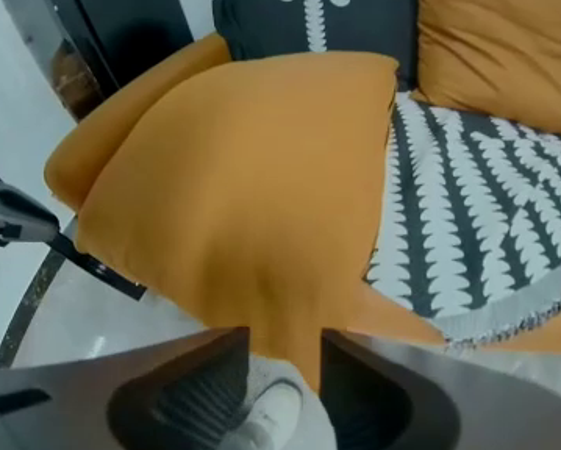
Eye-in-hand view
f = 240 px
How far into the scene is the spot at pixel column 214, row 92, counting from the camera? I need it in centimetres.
Close to 29.7 centimetres.
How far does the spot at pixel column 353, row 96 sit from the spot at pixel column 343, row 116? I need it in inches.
Looks like 2.0 inches.
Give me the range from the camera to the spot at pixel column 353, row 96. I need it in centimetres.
Estimated at 26.5 centimetres.
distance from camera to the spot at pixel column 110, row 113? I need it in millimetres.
The spot at pixel column 110, row 113 sits about 323 millimetres away.
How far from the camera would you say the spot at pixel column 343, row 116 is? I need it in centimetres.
It's about 24.5 centimetres away.
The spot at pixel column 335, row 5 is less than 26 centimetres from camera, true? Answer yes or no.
No.
